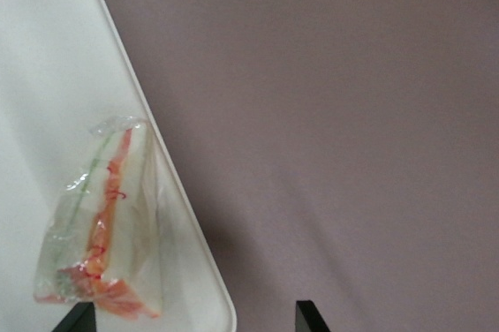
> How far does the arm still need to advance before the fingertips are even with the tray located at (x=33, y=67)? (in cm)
14.3cm
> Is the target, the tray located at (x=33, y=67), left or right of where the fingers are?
left
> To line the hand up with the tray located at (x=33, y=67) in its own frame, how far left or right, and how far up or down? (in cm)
left by 14.6cm, then up by 13.6cm
